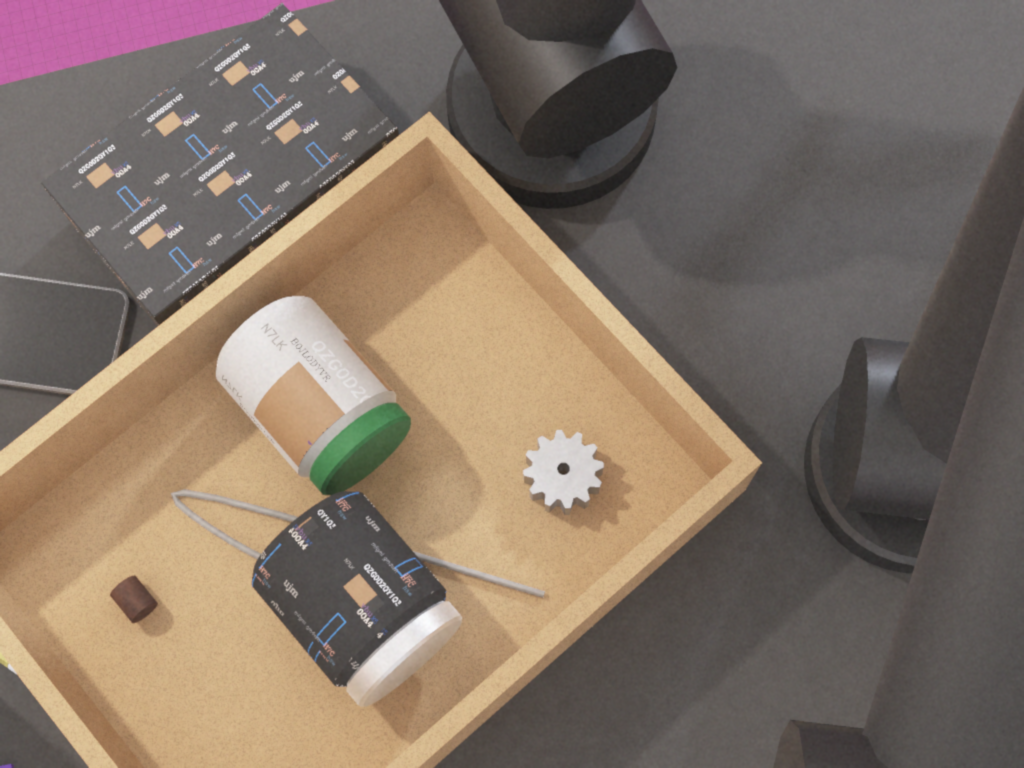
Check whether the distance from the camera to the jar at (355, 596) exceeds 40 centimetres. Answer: yep
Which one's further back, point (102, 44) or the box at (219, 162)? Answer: point (102, 44)
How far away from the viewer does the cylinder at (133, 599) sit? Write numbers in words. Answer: ninety-five centimetres
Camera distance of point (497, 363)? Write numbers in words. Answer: one hundred centimetres
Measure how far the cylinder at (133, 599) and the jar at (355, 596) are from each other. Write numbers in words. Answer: sixteen centimetres
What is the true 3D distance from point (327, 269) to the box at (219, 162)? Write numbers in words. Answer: ten centimetres
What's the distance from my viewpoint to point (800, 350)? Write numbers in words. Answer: one hundred one centimetres
